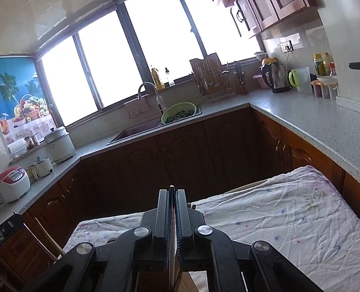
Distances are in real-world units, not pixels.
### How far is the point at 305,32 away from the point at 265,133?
approx. 0.80m

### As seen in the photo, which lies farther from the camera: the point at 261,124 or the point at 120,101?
the point at 120,101

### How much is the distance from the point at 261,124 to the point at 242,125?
approx. 0.19m

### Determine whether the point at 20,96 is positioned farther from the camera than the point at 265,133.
yes

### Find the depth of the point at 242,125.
approx. 1.25m

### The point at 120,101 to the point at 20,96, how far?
approx. 1.27m

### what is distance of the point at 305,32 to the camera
approx. 0.88m

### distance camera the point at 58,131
approx. 1.49m

